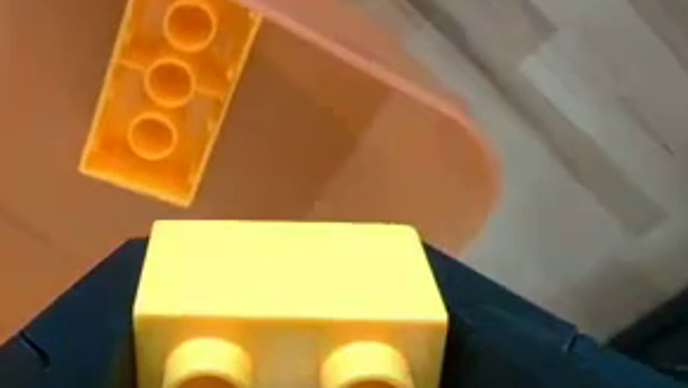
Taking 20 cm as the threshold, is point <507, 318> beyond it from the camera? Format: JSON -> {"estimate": false}
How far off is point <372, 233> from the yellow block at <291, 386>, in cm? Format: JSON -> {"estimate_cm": 2.2}
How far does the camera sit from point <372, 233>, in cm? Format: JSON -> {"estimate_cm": 9.6}
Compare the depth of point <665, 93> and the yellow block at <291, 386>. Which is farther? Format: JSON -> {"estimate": "point <665, 93>"}
